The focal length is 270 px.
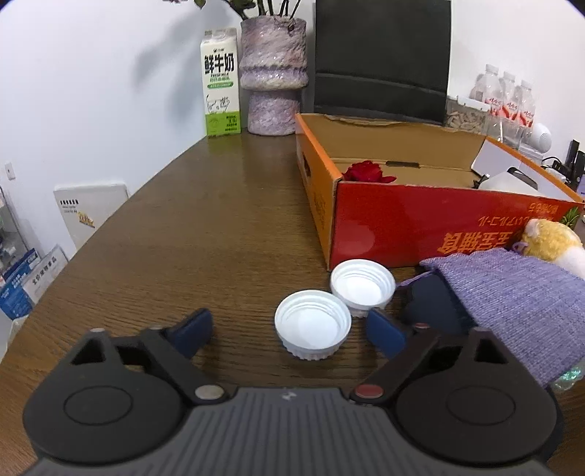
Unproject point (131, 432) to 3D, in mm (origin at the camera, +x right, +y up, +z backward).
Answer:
(-33, -38, -39)

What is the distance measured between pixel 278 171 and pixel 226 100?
25.4 cm

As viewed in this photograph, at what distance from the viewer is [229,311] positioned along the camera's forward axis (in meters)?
0.169

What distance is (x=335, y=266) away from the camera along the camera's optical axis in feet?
0.633

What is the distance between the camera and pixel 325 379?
0.131 meters

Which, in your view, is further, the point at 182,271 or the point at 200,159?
the point at 200,159

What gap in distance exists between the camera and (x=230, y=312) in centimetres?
16.8

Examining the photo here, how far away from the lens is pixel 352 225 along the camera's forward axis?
17.0 cm

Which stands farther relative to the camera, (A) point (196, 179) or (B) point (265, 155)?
(B) point (265, 155)

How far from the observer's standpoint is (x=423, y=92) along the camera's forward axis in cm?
40.5

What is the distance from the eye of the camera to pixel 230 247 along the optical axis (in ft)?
0.730

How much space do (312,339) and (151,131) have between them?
2.344 feet

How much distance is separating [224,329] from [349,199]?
0.109 metres

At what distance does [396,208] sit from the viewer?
162 mm

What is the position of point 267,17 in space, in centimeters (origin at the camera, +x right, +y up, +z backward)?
(-3.9, 39.3, -34.7)

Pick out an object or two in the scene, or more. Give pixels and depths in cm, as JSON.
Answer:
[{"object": "red rose", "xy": [364, 170], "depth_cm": 27.2}, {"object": "wooden table", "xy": [204, 233], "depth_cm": 23.8}, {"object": "red cardboard box", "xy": [439, 227], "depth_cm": 17.4}]

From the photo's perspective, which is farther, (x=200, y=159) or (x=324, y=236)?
(x=200, y=159)

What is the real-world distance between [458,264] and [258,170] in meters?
0.277
